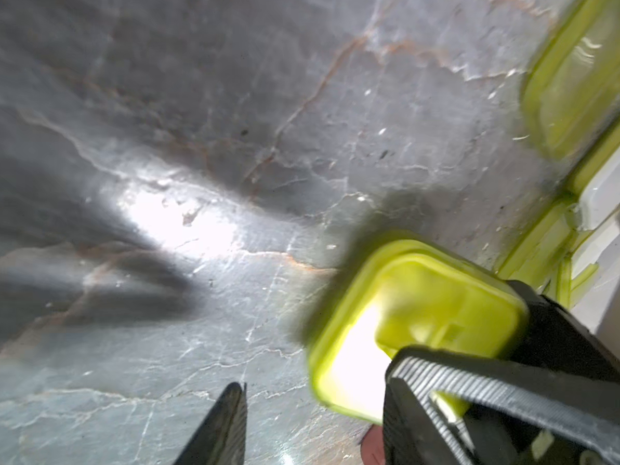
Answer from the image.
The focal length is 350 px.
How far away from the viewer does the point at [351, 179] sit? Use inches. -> 4.1in
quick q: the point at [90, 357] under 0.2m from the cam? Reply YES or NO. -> YES
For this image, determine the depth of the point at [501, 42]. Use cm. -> 10.8cm
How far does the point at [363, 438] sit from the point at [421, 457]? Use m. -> 0.250m
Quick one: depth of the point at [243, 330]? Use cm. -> 11.5cm
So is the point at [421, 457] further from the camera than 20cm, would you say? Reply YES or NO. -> NO
